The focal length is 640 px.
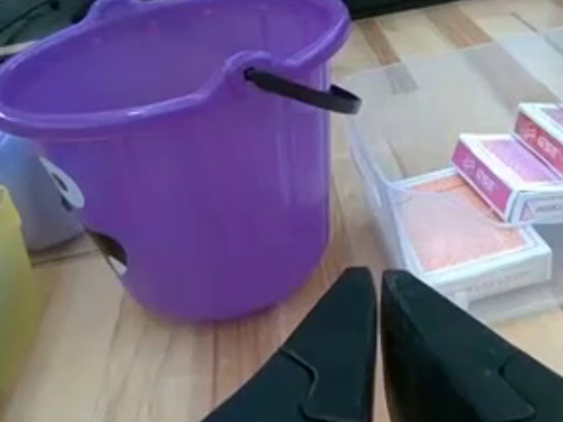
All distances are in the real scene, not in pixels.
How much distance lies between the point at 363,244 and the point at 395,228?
52 millimetres

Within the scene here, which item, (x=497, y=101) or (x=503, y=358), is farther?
(x=497, y=101)

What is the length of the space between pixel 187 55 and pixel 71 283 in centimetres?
15.1

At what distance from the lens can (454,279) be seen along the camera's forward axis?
28.9cm

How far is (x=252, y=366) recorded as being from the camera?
0.983ft

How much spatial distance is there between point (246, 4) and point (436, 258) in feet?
0.571

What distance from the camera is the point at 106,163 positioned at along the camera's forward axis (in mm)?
247

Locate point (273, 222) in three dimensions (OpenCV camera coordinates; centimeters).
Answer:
(-0.3, 0.5, 28.9)

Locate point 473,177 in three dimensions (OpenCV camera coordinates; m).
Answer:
(0.105, -0.018, 0.341)

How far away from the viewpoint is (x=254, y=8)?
35.1cm

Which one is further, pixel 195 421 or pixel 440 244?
pixel 440 244

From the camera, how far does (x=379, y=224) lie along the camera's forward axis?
34.6cm

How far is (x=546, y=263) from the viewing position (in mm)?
294

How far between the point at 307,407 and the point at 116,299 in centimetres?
31.9

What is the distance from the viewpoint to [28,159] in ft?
1.237

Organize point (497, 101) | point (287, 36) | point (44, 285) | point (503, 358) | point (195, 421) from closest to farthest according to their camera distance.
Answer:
point (503, 358) → point (195, 421) → point (287, 36) → point (44, 285) → point (497, 101)

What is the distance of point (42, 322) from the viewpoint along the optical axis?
360 mm
